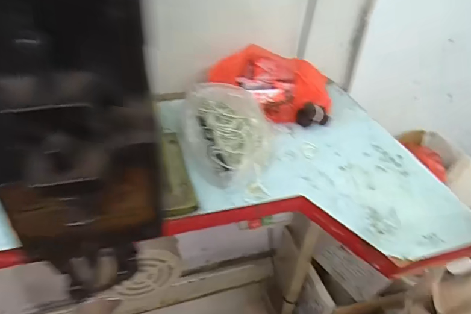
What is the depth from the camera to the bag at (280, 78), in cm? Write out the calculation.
Edge pixels: (208, 70), (331, 108)
Real size across the line of sight ≈ 25.8 cm
Apparent size = √((331 - 208)² + (108 - 70)²) = 129 px
Focal length ≈ 360 px
Depth = focal length · real size / apparent size = 360 · 25.8 / 129 = 72.0 cm
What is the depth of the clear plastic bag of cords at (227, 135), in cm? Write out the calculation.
Edge pixels: (227, 83), (227, 188)
Real size across the line of sight ≈ 17.0 cm
Apparent size = 188 - 83 = 105 px
Depth = focal length · real size / apparent size = 360 · 17.0 / 105 = 58.3 cm
